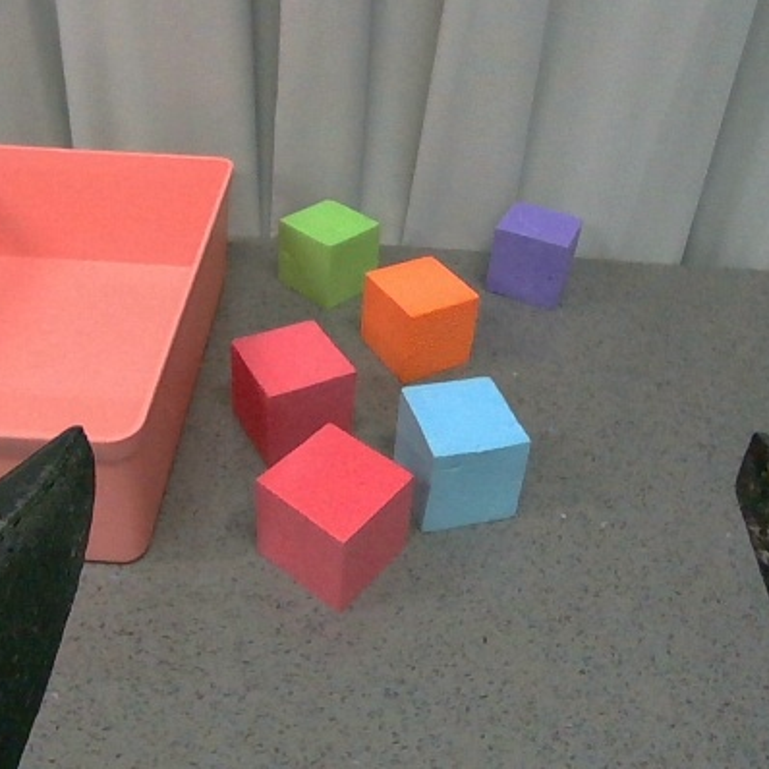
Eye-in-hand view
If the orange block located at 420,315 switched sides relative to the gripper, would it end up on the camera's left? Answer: yes
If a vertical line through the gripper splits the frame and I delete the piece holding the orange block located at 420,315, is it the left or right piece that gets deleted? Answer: right
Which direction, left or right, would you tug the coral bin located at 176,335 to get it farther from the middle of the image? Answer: left
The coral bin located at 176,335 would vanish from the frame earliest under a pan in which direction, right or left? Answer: right
